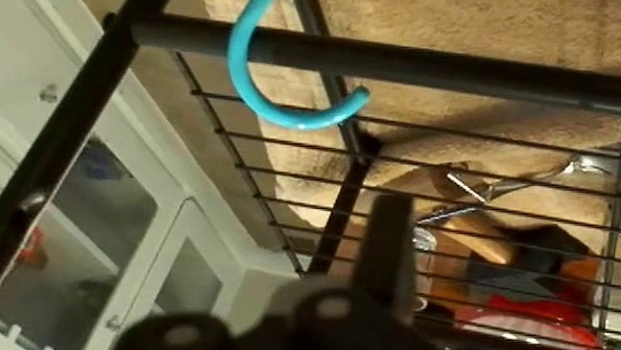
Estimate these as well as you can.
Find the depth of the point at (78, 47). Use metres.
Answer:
approx. 2.137 m
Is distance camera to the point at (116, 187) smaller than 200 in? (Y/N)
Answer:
Y
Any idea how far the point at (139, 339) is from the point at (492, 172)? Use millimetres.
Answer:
approx. 509 mm
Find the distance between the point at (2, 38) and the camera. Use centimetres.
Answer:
approx. 193.4 cm
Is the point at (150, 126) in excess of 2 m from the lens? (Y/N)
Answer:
Y
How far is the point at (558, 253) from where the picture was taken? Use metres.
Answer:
approx. 0.671 m
